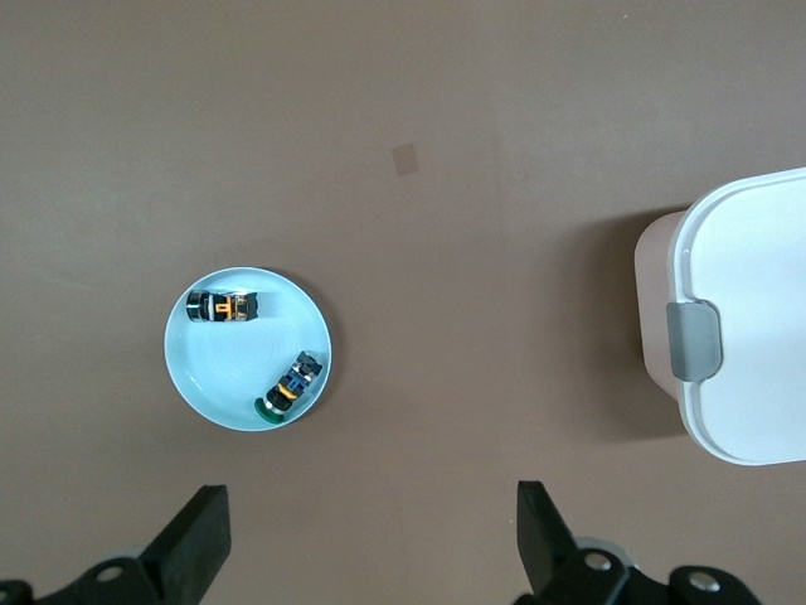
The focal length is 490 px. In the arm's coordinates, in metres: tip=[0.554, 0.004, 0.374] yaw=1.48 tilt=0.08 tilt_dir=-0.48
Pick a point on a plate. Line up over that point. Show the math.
Plate: at (227, 378)
Spot straight below the gripper: (408, 308)
Gap right in the picture: about -0.207 m
Gap up in the picture: about -0.075 m
Picture right, in the arm's axes = (cos(yaw), sin(yaw)) = (cos(1.48), sin(1.48)) = (0.091, 0.996)
Picture up, in the arm's axes = (-sin(yaw), cos(yaw)) = (-0.996, 0.091)
Move = gap right * picture right + gap up * picture up = -0.207 * (0.091, 0.996) + (-0.075) * (-0.996, 0.091) = (0.056, -0.213) m
Goal = tip + move = (0.554, 0.004) + (0.056, -0.213) = (0.610, -0.209) m
Distance to move = sqrt(0.056^2 + (-0.213)^2) = 0.220 m
Lined up before moving (within 0.02 m)? 0.220 >= 0.02, so no
